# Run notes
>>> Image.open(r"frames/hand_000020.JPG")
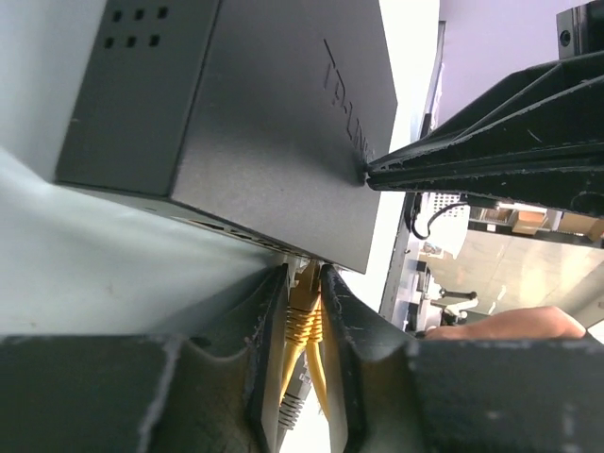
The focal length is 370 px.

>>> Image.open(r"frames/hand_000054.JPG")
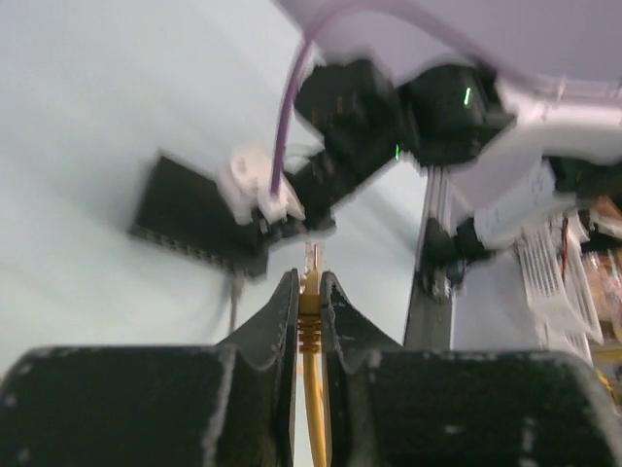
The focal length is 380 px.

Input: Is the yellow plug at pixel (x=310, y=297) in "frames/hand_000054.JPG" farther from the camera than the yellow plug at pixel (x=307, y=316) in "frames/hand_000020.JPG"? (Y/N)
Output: N
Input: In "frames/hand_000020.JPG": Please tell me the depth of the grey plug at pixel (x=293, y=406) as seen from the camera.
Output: about 17.4 centimetres
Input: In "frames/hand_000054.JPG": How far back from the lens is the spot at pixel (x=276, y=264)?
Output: about 51.3 centimetres
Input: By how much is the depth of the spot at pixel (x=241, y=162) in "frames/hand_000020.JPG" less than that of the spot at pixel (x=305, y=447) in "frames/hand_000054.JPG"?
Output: 36.7 centimetres
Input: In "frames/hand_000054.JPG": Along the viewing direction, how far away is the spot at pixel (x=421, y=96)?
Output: about 32.1 centimetres
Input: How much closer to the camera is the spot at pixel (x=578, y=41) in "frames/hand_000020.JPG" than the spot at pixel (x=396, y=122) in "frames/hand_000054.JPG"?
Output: 16.6 centimetres
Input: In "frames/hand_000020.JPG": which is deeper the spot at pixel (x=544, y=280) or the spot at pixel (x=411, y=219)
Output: the spot at pixel (x=544, y=280)
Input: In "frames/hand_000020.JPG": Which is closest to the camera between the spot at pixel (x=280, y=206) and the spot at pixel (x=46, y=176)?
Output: the spot at pixel (x=46, y=176)
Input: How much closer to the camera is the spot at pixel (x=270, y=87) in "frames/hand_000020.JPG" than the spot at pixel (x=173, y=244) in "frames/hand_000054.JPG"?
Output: 32.6 centimetres
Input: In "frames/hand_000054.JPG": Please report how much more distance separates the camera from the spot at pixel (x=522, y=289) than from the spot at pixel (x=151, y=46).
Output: about 56.8 centimetres
